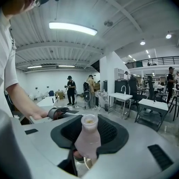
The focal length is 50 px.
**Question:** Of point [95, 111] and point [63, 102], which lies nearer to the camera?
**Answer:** Point [95, 111].

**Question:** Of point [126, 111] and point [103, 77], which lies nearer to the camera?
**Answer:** Point [126, 111].

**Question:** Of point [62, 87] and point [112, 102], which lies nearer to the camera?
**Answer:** Point [112, 102].

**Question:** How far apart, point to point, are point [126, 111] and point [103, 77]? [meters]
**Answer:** About 2.15 metres.

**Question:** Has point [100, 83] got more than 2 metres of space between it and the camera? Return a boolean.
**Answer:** True

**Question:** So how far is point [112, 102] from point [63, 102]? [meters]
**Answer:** About 3.14 metres.

